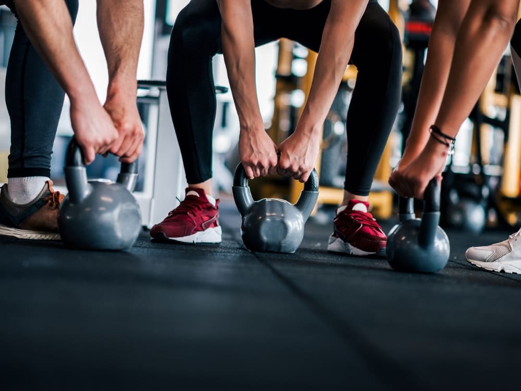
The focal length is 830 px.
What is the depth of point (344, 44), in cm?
169.0
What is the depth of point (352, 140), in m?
1.891
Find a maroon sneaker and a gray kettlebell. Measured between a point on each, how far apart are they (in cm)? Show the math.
Maroon sneaker: at (191, 220), depth ~ 179.0 cm
Gray kettlebell: at (98, 207), depth ~ 147.2 cm
Difference across the image ~ 14.3 cm
Depth difference = 179.0 - 147.2 = 31.8 cm
Straight-line distance = sqrt(difference across the image**2 + depth difference**2) = sqrt(14.3**2 + 31.8**2) = 34.9 cm
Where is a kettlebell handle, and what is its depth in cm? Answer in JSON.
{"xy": [248, 200], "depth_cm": 172.1}
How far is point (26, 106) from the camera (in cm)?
172.8
